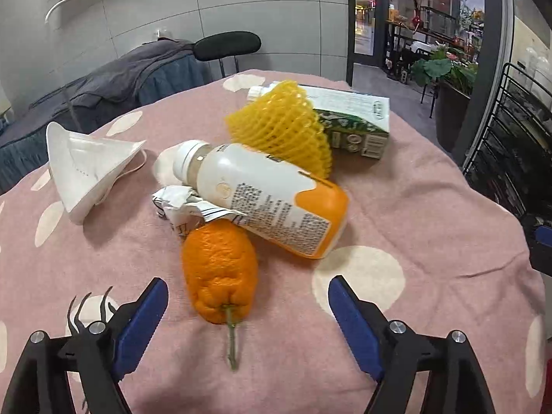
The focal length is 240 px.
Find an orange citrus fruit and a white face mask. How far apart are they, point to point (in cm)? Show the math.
Orange citrus fruit: pixel (219, 270), depth ≈ 12.9 cm
White face mask: pixel (90, 169), depth ≈ 22.0 cm
Offset across the image ≈ 18.3 cm
Depth offset = 22.0 - 12.9 = 9.1 cm
Straight-line distance = √(offset across the image² + depth offset²) = √(18.3² + 9.1²) = 20.4 cm
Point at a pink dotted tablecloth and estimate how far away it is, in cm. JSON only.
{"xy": [422, 204], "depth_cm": 16.4}
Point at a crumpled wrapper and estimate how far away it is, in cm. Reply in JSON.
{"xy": [183, 208], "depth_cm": 15.1}
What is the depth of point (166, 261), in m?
0.168
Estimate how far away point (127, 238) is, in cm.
18.1
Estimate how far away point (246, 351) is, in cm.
12.0
